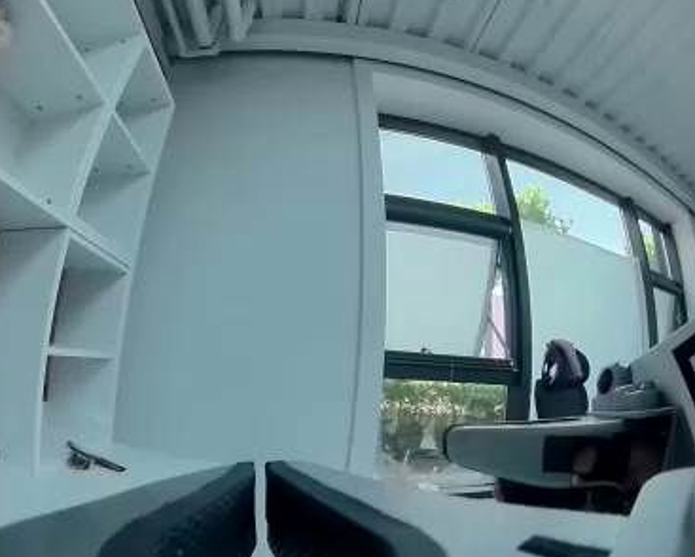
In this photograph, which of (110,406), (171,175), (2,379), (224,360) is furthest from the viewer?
(171,175)

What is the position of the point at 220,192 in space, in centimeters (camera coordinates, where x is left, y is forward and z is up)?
(51.9, 113.5, 38.7)

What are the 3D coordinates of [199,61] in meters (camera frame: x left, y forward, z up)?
(0.758, 1.374, 1.334)

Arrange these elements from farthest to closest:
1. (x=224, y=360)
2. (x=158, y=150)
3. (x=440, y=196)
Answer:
(x=440, y=196)
(x=224, y=360)
(x=158, y=150)

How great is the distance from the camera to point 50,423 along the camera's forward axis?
0.45 meters

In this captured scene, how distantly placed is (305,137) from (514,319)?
1.56 meters

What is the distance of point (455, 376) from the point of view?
1.48 m

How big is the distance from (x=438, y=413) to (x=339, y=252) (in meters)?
1.09

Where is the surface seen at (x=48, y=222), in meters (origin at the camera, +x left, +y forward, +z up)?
(0.563, 0.364, 0.140)

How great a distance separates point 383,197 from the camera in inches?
51.28

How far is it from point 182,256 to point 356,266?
0.70m

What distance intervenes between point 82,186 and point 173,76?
137.4 cm

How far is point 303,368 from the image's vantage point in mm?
1007

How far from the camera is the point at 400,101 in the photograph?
1.81 m

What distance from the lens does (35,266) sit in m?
0.35

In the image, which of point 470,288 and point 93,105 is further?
point 470,288

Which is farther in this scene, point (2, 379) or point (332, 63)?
point (332, 63)

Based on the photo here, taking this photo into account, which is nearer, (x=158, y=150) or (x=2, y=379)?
(x=2, y=379)

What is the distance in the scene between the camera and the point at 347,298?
1126 millimetres

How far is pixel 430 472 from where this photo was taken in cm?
148.1

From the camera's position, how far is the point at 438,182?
1.89 metres

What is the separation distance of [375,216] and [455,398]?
1.12 metres

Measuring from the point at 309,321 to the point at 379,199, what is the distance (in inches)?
24.36
